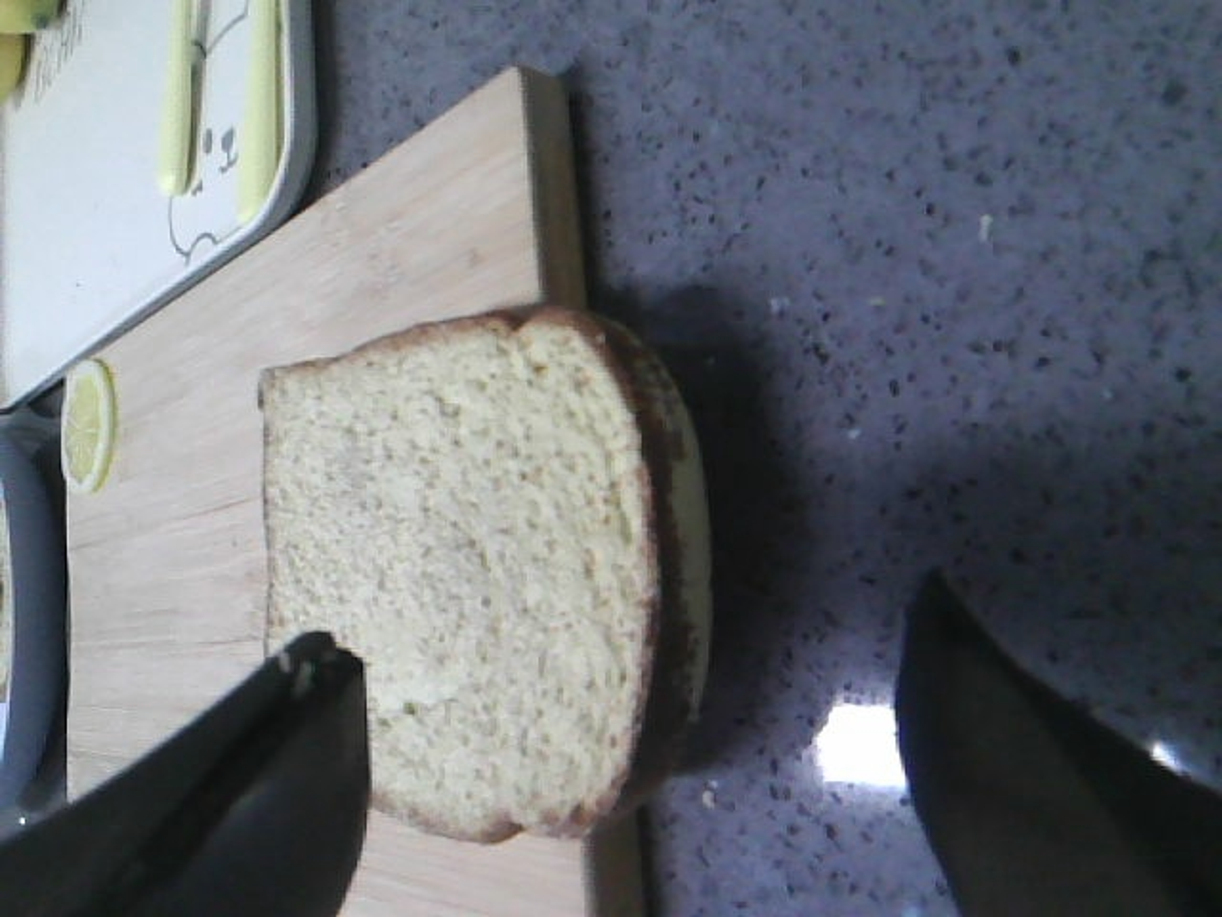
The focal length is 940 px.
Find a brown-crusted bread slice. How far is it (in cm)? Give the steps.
Pixel: (485, 486)
Edge pixels: (479, 318), (495, 839)
Span in pixels = √((495 − 479)² + (839 − 318)²) = 521 px
True span ≈ 10.6 cm
Distance = focal length × true span ÷ span in pixels = 940 × 10.6 ÷ 521 = 19.1 cm
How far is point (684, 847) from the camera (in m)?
0.20
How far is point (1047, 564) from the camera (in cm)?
15.1
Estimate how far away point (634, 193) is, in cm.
22.0
